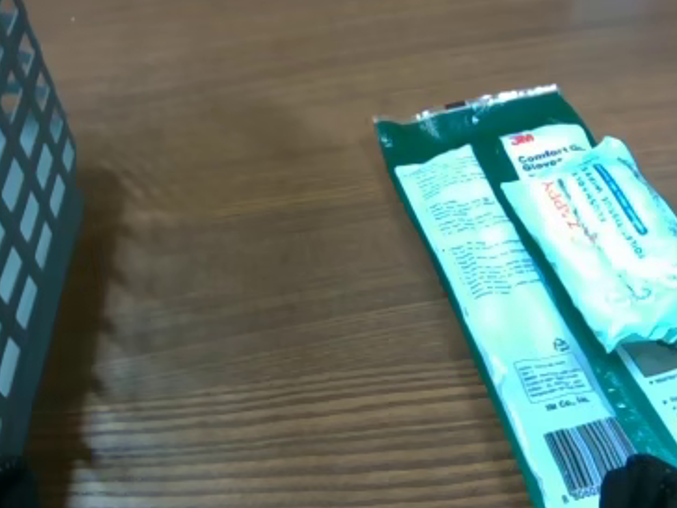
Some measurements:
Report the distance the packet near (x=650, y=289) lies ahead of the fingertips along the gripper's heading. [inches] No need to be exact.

7 in

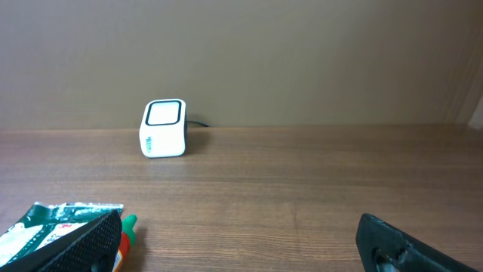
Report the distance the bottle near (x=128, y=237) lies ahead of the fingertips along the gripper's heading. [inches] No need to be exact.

6 in

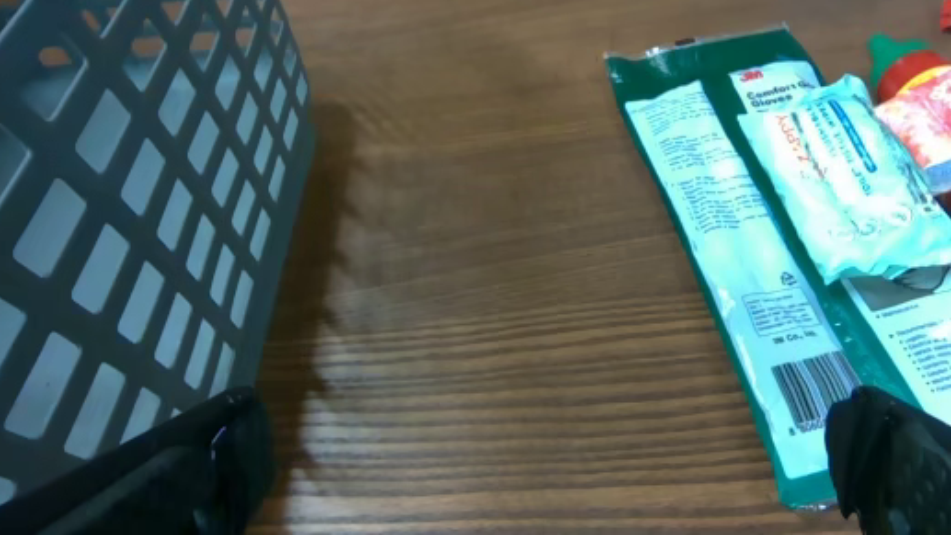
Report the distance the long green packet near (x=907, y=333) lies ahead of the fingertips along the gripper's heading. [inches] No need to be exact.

6 in

